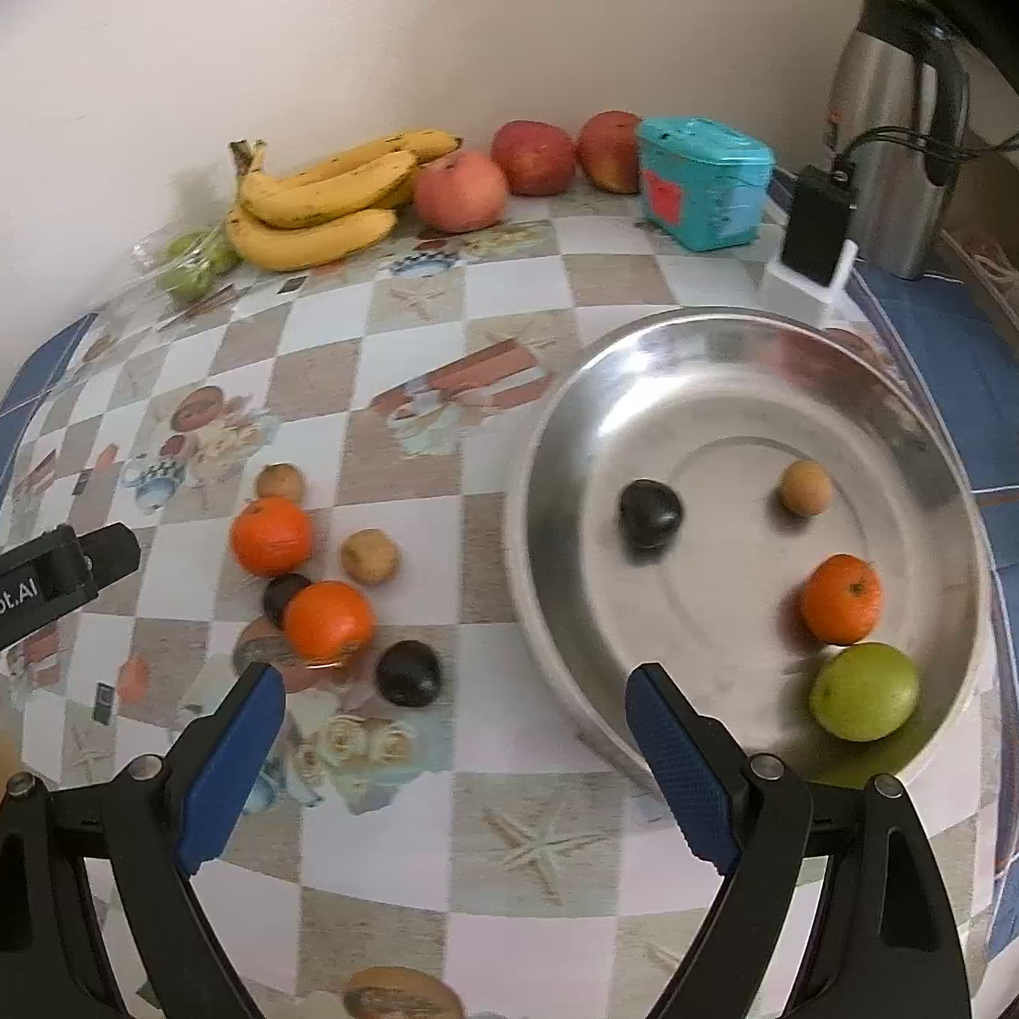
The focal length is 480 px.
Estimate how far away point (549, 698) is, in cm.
17.9
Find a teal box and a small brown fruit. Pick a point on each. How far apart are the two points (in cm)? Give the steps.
Teal box: at (704, 175), depth ≈ 20.5 cm
Small brown fruit: at (368, 553), depth ≈ 20.0 cm
Gap in the image plane ≈ 30.4 cm
Depth gap = 20.5 − 20.0 = 0.5 cm
Total distance = √(gap in the image plane² + depth gap²) = √(30.4² + 0.5²) = 30.4 cm
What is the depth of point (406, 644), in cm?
18.6
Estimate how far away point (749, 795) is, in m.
0.062
